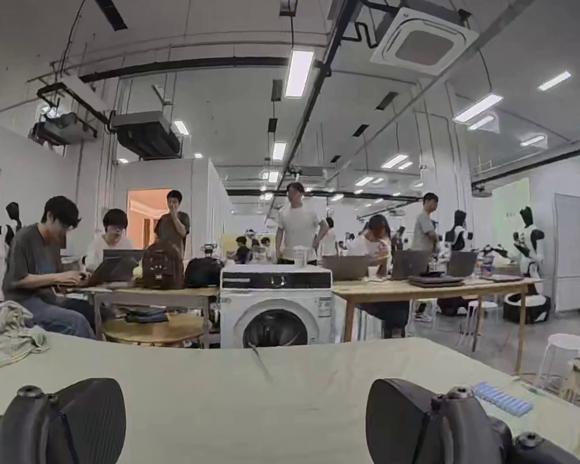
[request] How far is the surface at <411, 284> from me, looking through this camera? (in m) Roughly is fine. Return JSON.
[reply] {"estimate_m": 1.70}
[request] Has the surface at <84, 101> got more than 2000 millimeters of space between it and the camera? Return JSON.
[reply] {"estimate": true}
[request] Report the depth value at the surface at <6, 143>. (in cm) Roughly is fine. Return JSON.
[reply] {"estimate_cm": 311}
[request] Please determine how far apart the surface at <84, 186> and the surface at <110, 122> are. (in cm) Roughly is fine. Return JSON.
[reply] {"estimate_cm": 154}
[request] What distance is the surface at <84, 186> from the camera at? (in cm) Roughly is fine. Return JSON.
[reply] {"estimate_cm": 514}
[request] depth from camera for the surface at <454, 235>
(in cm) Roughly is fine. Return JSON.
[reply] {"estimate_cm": 390}
